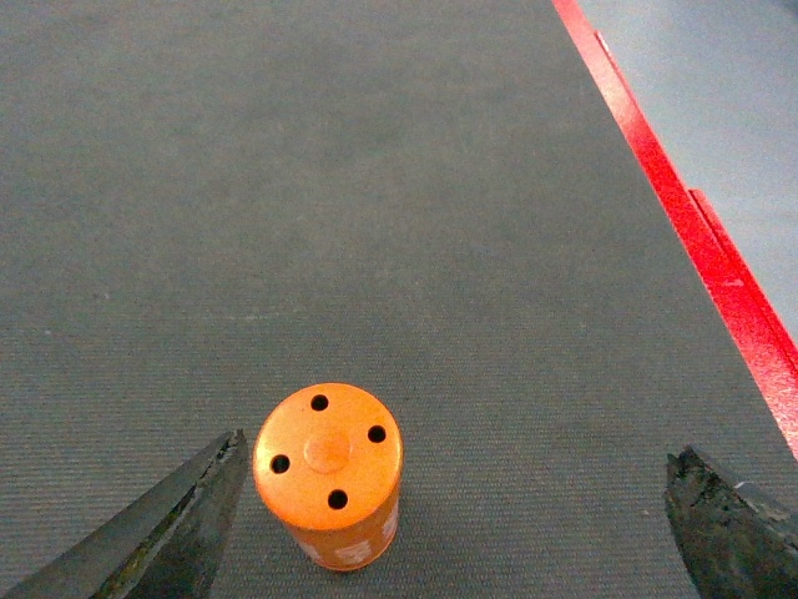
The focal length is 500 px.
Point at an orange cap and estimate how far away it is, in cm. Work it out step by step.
Position in the image: (328, 446)
Edge pixels: (254, 476), (399, 476)
Size in the image = 399 - 254 = 145 px
Actual size ≈ 4.0 cm
Depth = focal length * actual size / size in the image = 500 * 4.0 / 145 = 13.8 cm
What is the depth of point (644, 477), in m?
0.220
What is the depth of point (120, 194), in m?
0.328
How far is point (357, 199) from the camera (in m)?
0.332
